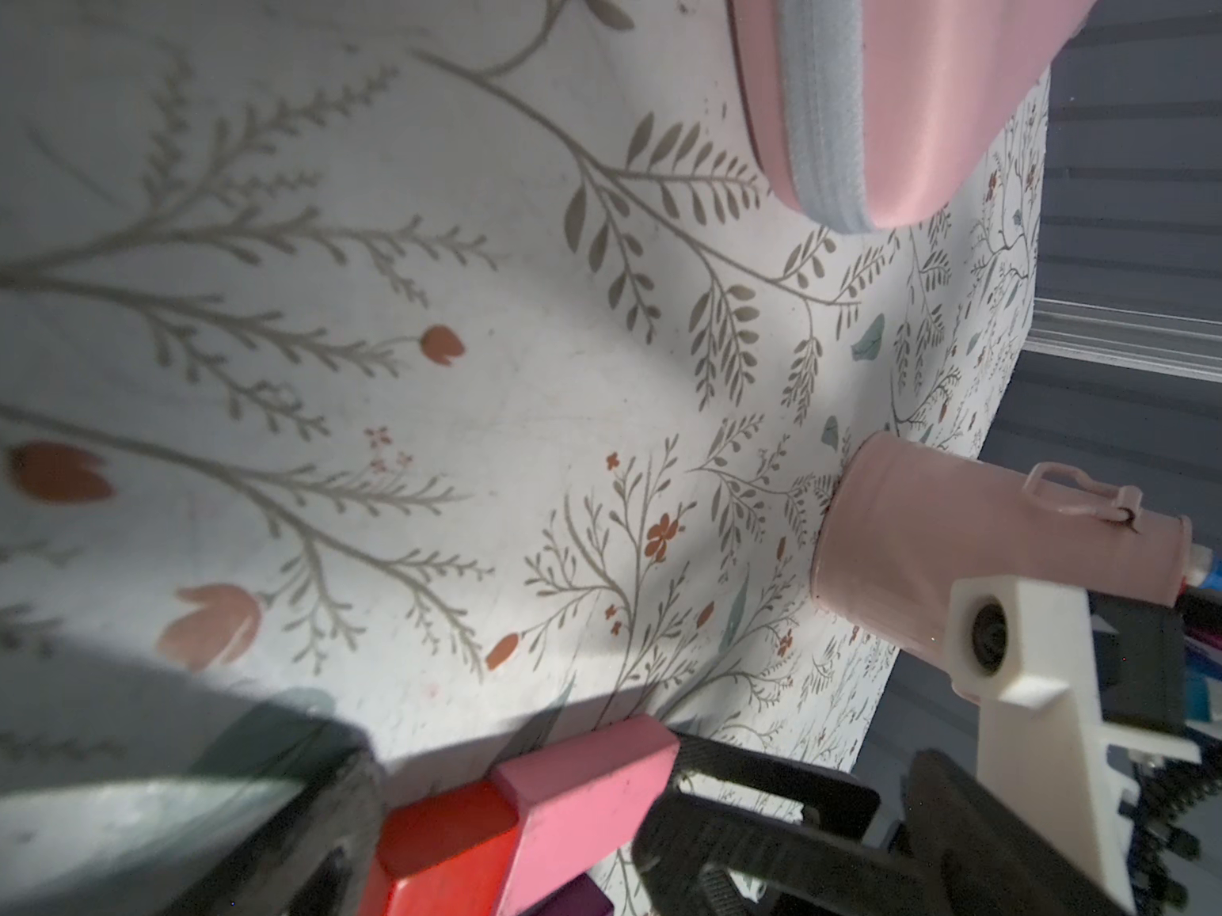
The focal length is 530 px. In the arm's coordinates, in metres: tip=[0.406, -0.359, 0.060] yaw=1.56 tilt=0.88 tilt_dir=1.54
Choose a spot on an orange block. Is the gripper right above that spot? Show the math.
Orange block: pixel (444, 853)
Going straight down, the gripper lands at: (519, 671)
Offset right in the picture ≈ -0.027 m
Offset up in the picture ≈ -0.013 m
Picture right, in the arm's axes = (cos(yaw), sin(yaw)) = (cos(1.56), sin(1.56)) = (0.011, 1.000)
Picture up, in the arm's axes = (-sin(yaw), cos(yaw)) = (-1.000, 0.011)
Move = offset right * picture right + offset up * picture up = -0.027 * (0.011, 1.000) + (-0.013) * (-1.000, 0.011) = (0.013, -0.027) m
New position = tip + move = (0.406, -0.359) + (0.013, -0.027) = (0.419, -0.386) m
Length of the move = sqrt(0.013^2 + (-0.027)^2) = 0.030 m
Lined up (within 0.02 m)? 0.030 >= 0.02, so no
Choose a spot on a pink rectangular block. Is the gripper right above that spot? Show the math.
Pink rectangular block: pixel (581, 789)
Going straight down, the gripper lands at: (519, 671)
Offset right in the picture ≈ 0.003 m
Offset up in the picture ≈ -0.028 m
Picture right, in the arm's axes = (cos(yaw), sin(yaw)) = (cos(1.56), sin(1.56)) = (0.011, 1.000)
Picture up, in the arm's axes = (-sin(yaw), cos(yaw)) = (-1.000, 0.011)
Move = offset right * picture right + offset up * picture up = 0.003 * (0.011, 1.000) + (-0.028) * (-1.000, 0.011) = (0.028, 0.003) m
New position = tip + move = (0.406, -0.359) + (0.028, 0.003) = (0.434, -0.356) m
Length of the move = sqrt(0.028^2 + 0.003^2) = 0.028 m
Lined up (within 0.02 m)? 0.028 >= 0.02, so no
